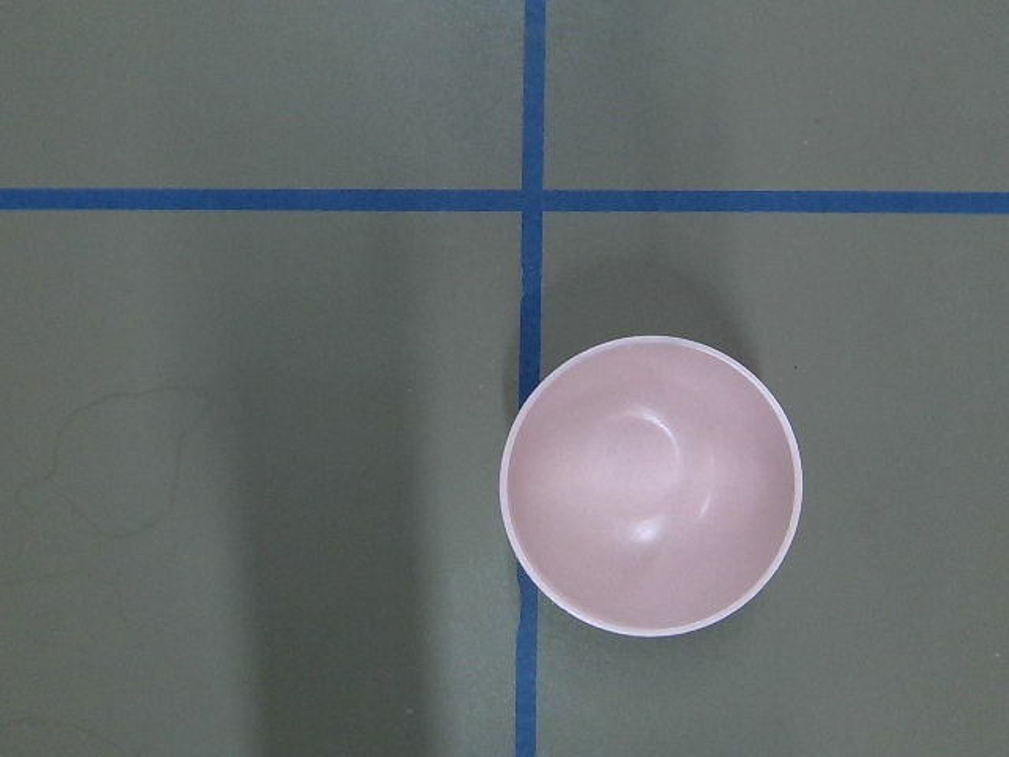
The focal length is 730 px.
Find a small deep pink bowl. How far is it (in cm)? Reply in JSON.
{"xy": [653, 469], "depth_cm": 34.9}
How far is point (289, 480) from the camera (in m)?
0.355
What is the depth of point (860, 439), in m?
0.352
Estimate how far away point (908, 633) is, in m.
0.355
